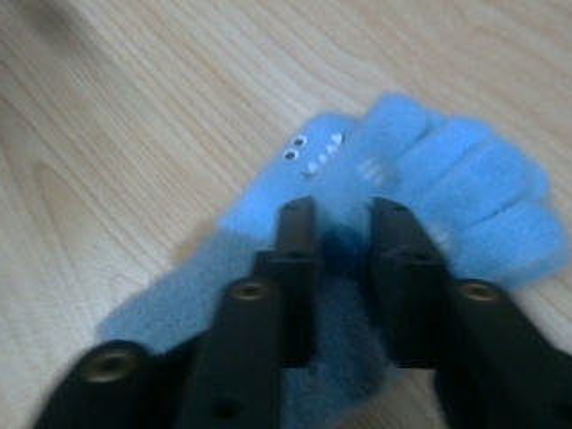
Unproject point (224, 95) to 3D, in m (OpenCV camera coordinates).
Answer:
(-0.025, -0.049, 0.163)

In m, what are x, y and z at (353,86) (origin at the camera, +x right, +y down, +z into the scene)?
(0.028, -0.053, 0.159)

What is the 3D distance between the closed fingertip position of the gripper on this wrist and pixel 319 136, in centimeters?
3.5

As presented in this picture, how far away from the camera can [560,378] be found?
0.164 ft

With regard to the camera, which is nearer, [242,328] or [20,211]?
[242,328]

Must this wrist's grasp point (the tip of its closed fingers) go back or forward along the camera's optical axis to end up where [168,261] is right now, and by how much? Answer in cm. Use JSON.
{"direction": "forward", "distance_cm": 2.6}

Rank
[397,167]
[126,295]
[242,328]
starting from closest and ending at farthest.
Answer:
[242,328], [397,167], [126,295]

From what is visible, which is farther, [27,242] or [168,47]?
[168,47]

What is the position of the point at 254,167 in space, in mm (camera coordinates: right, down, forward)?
(-12, -18, 149)

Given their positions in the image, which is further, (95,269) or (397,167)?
(95,269)

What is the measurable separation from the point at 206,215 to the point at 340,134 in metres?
0.056

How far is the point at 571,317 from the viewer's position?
0.119 m

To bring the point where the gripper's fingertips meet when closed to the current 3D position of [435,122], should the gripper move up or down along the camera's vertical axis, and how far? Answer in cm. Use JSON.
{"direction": "up", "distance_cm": 3.7}

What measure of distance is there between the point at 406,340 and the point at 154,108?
0.450 ft

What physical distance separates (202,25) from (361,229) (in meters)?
0.134

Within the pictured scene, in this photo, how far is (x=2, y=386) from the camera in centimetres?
12.8

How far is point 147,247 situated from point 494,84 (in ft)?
0.490

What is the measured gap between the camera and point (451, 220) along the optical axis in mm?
97

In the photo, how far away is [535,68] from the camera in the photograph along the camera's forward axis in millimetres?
155

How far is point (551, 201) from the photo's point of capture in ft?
0.439

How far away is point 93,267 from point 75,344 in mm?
26

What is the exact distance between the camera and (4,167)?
0.158m

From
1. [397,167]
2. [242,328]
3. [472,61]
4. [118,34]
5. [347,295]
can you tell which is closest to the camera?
[242,328]

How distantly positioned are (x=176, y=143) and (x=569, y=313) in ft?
0.497

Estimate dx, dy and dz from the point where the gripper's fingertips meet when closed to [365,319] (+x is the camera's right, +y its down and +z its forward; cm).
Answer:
(0.5, 1.8, -2.2)

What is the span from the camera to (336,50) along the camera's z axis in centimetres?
16.7

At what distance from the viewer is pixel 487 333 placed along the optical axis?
0.059m
